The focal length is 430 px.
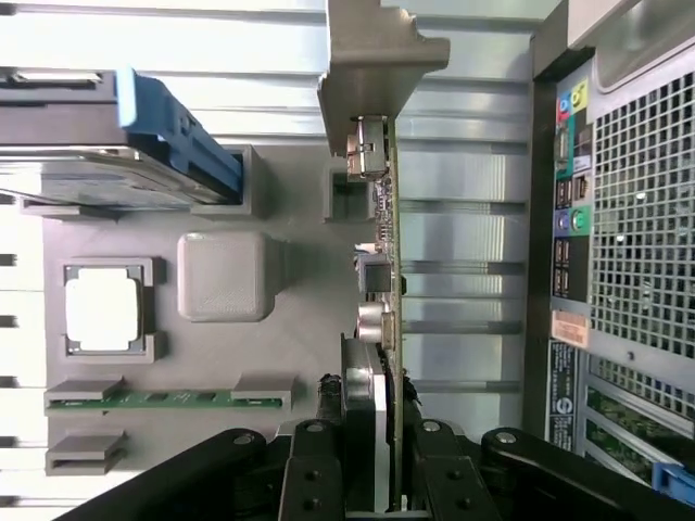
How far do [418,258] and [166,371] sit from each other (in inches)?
7.01

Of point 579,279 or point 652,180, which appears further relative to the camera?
point 579,279

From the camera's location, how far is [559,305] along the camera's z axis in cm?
25.7

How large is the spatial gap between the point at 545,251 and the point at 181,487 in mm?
246

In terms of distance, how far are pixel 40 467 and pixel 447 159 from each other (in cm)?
33.9

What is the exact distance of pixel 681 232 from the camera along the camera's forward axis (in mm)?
167

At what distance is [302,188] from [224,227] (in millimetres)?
55

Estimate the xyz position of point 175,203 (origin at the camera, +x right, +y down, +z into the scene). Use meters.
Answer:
(-0.093, -0.034, 0.232)

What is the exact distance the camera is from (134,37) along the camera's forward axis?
0.27 m

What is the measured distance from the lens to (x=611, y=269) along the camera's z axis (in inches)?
8.27

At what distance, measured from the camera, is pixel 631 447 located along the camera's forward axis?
21.4 cm

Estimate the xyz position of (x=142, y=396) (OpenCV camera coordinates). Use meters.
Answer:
(-0.125, 0.080, 0.260)

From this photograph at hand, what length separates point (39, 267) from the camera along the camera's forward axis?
276mm

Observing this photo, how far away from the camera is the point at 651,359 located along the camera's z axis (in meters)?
0.18

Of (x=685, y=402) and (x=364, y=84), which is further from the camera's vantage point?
(x=685, y=402)

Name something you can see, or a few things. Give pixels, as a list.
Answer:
- gpu (386,216)

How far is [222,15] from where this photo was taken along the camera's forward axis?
27.3 centimetres
